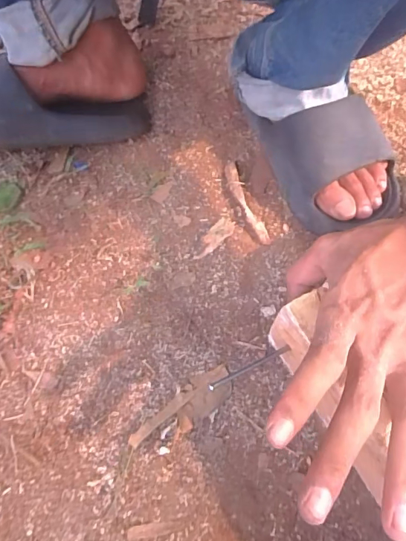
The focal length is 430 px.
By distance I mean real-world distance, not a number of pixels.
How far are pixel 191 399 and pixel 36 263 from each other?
200mm

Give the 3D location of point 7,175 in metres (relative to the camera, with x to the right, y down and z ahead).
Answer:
(-0.215, -0.104, 0.475)

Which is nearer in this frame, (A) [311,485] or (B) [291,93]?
(A) [311,485]

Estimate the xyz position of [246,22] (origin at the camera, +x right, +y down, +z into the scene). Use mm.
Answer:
(59, -337, 588)

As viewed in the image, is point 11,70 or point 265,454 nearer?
point 265,454

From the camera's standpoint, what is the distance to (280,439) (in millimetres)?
199

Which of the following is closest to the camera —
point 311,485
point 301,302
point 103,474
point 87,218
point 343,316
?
point 311,485

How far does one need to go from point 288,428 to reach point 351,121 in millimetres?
312

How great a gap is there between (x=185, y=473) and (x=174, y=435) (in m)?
0.030

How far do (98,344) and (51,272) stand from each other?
9.0cm

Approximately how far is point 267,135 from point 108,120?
0.555 feet

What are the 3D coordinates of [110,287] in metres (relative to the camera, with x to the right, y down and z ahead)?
(-0.088, 0.017, 0.411)

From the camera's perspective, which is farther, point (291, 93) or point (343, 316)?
point (291, 93)

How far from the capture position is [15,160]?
0.483 m

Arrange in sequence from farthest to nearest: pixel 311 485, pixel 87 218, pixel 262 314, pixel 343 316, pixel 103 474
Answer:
pixel 87 218 → pixel 262 314 → pixel 103 474 → pixel 343 316 → pixel 311 485

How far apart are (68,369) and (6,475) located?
0.091 m

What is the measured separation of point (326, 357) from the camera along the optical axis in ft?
0.701

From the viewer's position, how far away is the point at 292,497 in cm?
32.6

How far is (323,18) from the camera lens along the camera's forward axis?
273mm

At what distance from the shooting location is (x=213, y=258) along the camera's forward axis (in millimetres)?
421

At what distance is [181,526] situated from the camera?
318 mm

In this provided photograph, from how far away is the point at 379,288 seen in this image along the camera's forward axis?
0.247m

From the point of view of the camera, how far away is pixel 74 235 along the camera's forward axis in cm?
43.7
